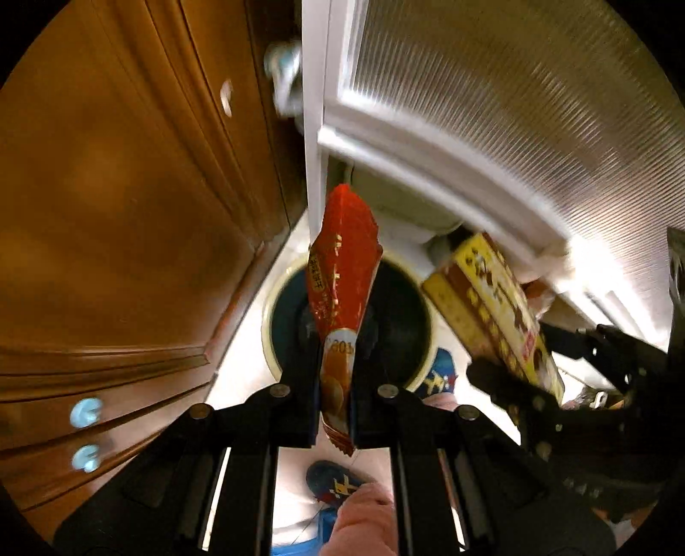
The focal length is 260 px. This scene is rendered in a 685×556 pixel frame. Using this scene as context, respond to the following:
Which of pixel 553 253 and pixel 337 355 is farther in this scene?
pixel 553 253

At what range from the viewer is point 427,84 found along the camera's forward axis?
125 mm

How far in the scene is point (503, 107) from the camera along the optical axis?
108 mm

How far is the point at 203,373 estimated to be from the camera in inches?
17.28

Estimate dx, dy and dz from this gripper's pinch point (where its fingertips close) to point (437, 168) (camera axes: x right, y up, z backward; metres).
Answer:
(0.076, 0.113, -0.048)

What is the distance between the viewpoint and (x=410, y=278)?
0.325 meters

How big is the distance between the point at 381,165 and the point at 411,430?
0.191m

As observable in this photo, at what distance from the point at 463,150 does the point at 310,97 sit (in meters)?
0.117

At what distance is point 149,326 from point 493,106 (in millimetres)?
344

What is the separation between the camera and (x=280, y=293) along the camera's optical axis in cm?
36.9

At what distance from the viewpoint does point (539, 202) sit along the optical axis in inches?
5.87

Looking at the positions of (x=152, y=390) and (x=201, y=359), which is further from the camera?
(x=201, y=359)

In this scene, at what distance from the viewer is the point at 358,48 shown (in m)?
0.119

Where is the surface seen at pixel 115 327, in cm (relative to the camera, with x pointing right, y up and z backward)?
(-19.3, -4.9, -16.4)

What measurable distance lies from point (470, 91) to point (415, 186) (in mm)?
95

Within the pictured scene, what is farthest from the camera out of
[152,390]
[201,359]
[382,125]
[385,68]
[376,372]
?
[201,359]

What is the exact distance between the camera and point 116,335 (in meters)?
0.169

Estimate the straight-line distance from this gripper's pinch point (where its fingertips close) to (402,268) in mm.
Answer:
216

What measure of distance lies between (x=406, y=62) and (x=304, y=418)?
0.180 meters

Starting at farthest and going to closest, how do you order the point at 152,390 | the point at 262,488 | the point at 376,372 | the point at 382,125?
the point at 152,390 > the point at 382,125 > the point at 376,372 > the point at 262,488

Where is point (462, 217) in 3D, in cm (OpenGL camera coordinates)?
(10.4, 4.5, -19.9)

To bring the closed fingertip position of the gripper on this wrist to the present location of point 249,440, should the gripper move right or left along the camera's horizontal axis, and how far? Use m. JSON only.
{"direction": "left", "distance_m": 0.020}

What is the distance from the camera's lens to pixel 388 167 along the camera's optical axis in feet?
0.649

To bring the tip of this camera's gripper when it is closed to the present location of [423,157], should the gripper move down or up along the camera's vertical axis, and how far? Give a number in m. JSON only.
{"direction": "up", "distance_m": 0.120}

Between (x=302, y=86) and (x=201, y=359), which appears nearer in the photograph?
(x=302, y=86)

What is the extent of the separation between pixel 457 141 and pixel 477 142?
15 mm

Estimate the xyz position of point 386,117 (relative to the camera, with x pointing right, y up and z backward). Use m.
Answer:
(0.035, 0.110, -0.163)
